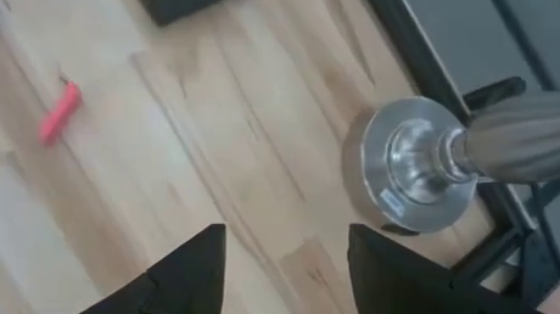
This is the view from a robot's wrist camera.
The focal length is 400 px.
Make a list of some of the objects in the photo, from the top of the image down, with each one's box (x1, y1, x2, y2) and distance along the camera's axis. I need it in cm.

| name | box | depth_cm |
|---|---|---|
| small black plastic part | [463, 77, 526, 114] | 41.8 |
| red marker | [39, 82, 83, 145] | 28.6 |

